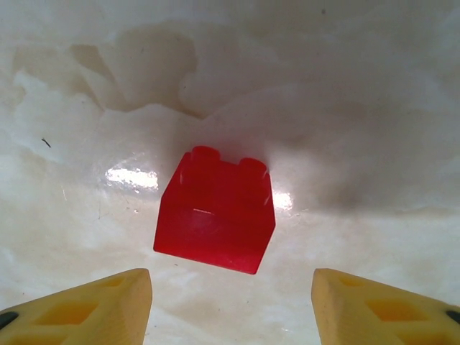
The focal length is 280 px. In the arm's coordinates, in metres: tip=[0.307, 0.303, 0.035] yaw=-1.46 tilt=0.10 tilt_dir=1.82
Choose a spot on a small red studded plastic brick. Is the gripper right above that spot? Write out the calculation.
Small red studded plastic brick: at (216, 211)
Where the gripper would land: (237, 232)
Gap right in the image ~ -0.005 m
Gap up in the image ~ 0.031 m
Image right, in the arm's axes = (cos(yaw), sin(yaw)) = (cos(-1.46), sin(-1.46)) = (0.111, -0.994)
Image up, in the arm's axes = (-sin(yaw), cos(yaw)) = (0.994, 0.111)
Move = gap right * image right + gap up * image up = -0.005 * (0.111, -0.994) + 0.031 * (0.994, 0.111) = (0.030, 0.008) m
New position = tip + move = (0.307, 0.303) + (0.030, 0.008) = (0.337, 0.311) m
Distance to move = sqrt(0.030**2 + 0.008**2) = 0.031 m
Lined up (within 0.02 m)? 0.031 >= 0.02, so no
